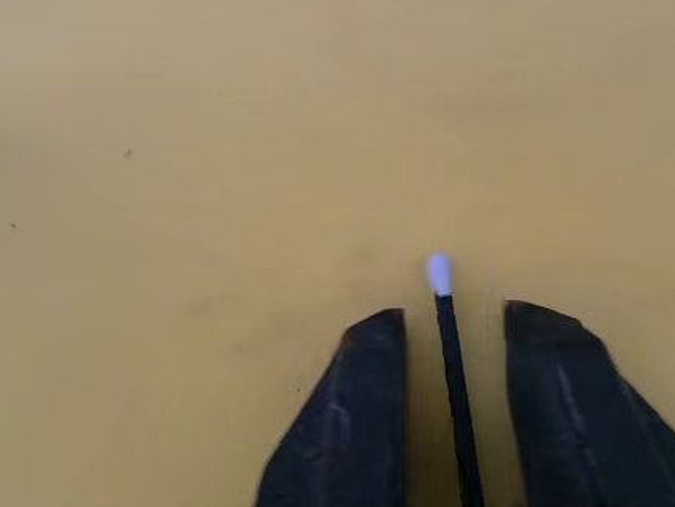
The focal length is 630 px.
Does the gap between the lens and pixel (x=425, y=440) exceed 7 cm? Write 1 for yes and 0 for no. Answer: 1
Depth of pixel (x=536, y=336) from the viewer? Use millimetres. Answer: ~80 mm
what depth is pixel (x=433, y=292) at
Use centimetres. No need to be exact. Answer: ~11 cm
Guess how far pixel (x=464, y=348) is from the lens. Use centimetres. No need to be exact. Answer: ~10 cm
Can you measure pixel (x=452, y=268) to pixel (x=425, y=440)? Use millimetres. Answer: ~32 mm
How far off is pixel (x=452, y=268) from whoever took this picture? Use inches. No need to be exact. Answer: ~4 in
